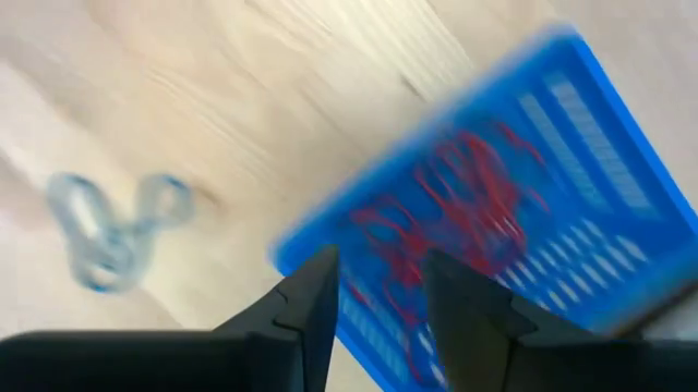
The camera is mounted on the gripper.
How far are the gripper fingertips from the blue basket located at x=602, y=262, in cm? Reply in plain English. From the end effector fingertips to the blue basket it is 12.5 cm.
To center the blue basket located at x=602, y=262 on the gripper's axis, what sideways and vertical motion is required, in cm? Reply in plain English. The alignment correction needed for the blue basket located at x=602, y=262 in the end effector's frame is 11.0 cm to the right and 3.3 cm down.
